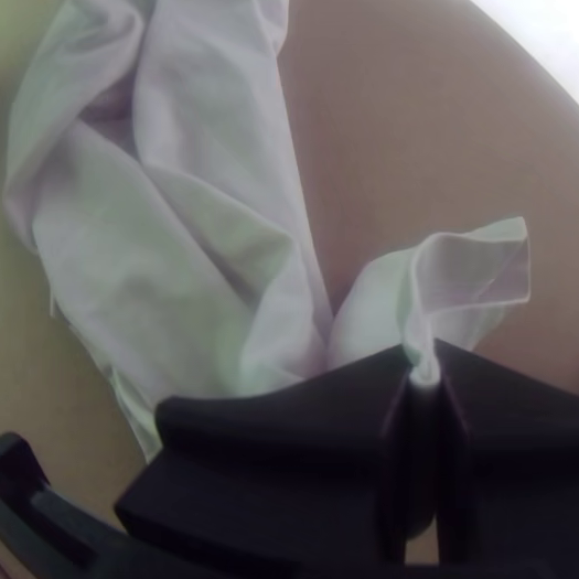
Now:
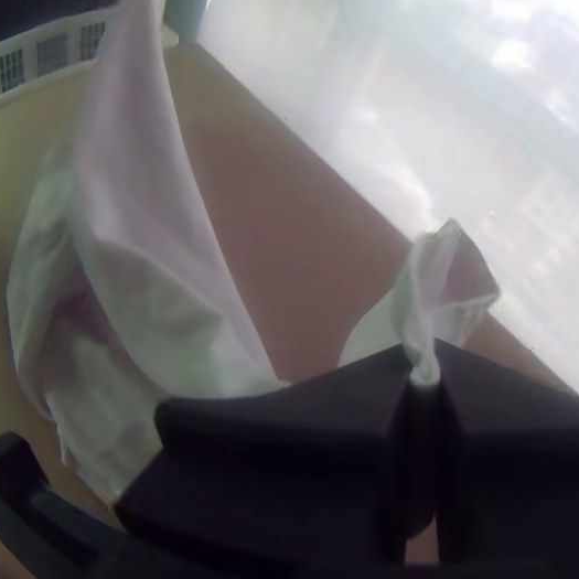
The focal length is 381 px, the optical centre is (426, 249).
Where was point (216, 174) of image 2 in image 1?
out of view
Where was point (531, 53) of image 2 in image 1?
out of view
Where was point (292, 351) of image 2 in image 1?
[392, 139]
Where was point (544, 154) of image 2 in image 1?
out of view
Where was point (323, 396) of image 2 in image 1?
on the gripper
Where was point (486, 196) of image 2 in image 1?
out of view
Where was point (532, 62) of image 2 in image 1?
out of view
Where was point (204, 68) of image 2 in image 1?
out of view
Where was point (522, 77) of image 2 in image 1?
out of view
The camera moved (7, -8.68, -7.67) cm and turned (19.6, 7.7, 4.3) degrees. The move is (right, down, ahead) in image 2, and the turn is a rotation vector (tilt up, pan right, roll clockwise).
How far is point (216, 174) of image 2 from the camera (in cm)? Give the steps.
Same point in image 1: out of view, so can't triangulate
Depth by eye ≈ 45.5 cm
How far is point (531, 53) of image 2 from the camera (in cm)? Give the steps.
Same point in image 1: out of view, so can't triangulate
Depth by eye ≈ 53.6 cm
